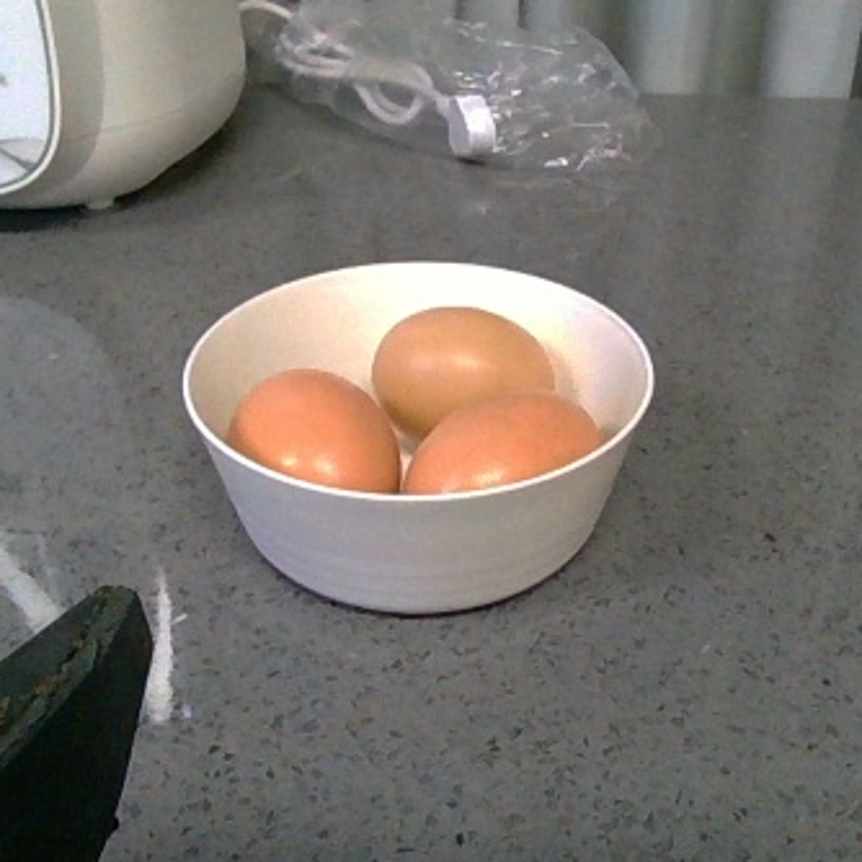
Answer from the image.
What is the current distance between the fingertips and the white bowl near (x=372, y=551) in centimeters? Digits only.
13.1
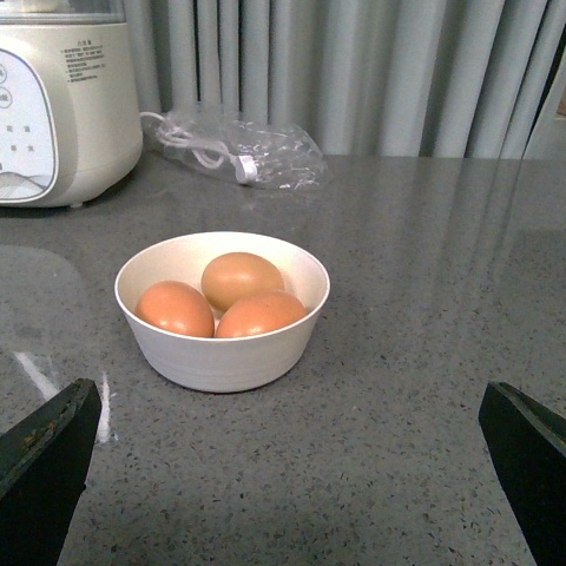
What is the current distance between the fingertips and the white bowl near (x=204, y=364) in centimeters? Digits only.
13.1
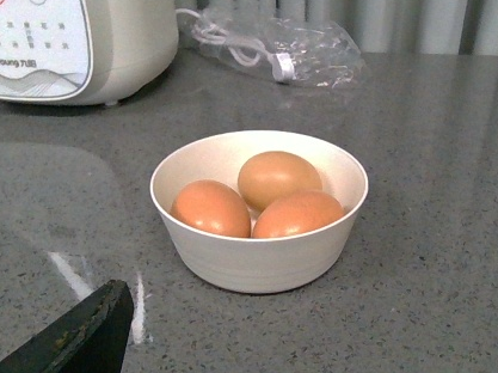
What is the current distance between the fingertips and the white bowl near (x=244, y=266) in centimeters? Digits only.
13.0
